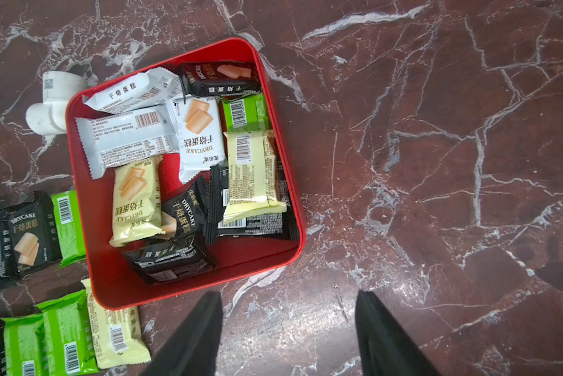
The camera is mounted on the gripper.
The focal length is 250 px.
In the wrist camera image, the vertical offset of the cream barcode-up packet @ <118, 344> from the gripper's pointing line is 0.181 m down.
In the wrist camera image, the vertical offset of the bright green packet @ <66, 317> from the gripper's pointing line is 0.168 m down.
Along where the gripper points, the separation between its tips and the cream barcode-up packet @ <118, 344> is 0.087 m.
